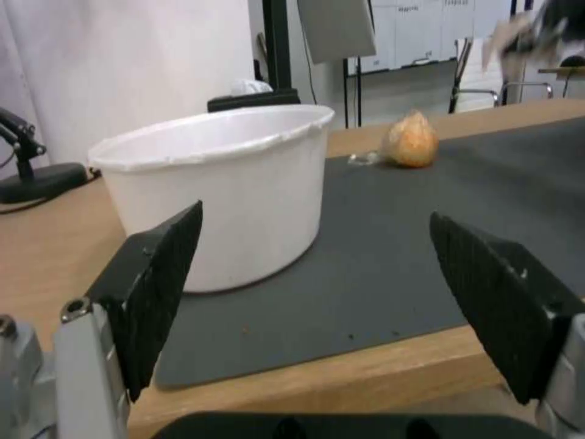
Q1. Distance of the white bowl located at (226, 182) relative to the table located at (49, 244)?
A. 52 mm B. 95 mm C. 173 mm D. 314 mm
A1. D

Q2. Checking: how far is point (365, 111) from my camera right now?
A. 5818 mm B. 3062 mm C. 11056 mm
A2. B

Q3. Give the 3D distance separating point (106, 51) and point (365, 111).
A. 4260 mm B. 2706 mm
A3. B

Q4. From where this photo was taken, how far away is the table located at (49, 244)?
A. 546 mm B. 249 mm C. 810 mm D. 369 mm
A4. D

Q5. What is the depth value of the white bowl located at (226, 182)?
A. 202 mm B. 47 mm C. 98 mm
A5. A

